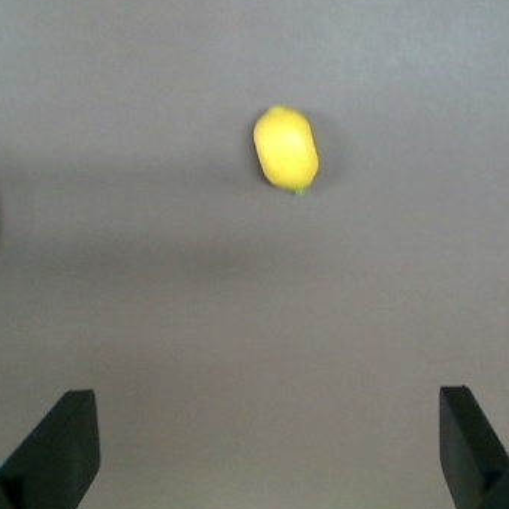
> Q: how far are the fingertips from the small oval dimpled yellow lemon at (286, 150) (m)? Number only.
0.400
